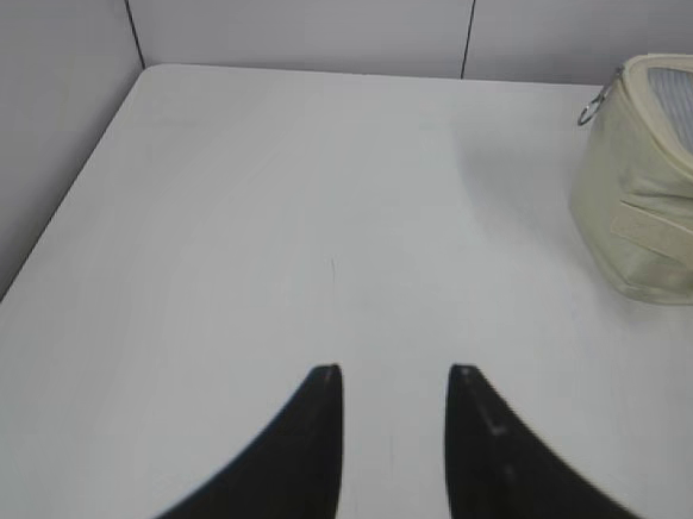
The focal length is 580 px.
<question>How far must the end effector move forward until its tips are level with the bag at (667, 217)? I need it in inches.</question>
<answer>12.4 in</answer>
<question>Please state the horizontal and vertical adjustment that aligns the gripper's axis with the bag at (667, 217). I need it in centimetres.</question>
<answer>right by 20.5 cm, down by 6.1 cm</answer>
